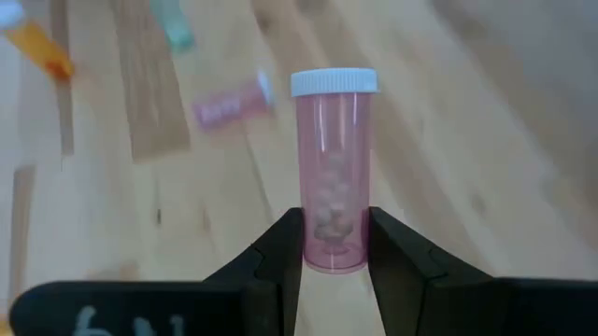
Question: 1 centimetre wide hole, the pink medicine bottle near (x=334, y=168) pass or not
Answer: no

